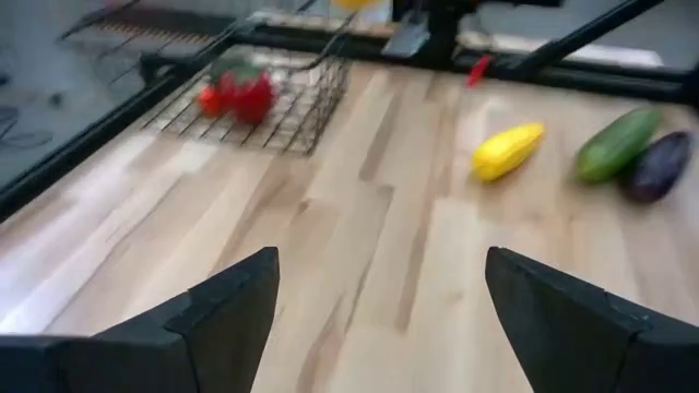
<question>So which is further, the surface at <145, 334> or the surface at <416, 323>?</question>
<answer>surface at <416, 323></answer>
<question>Given the surface at <20, 124> and the surface at <546, 285>, return the one farther from the camera.</question>
<answer>surface at <20, 124></answer>
<question>The surface at <489, 341> is how far from the camera? Give it in m. No need to be exact.</question>
<answer>0.27</answer>
<question>Give the depth of the surface at <76, 118> relative to the camera. Give it in m. No need to be exact.</question>
<answer>1.98</answer>
<question>Straight-line distance, the surface at <416, 323> to the surface at <76, 118>? Give it in m. No need to be exact.</question>
<answer>2.41</answer>
<question>I want to know how far the surface at <426, 377> is from the camera. Give it in m. No need to be exact.</question>
<answer>0.25</answer>
<question>Checking: how far is the surface at <546, 285> from the surface at <145, 334>? Give it in m. No need to be exact.</question>
<answer>0.08</answer>
<question>Report the point-to-point distance between the surface at <489, 341> and the surface at <426, 377>. Give it in m. No need to be exact.</question>
<answer>0.06</answer>
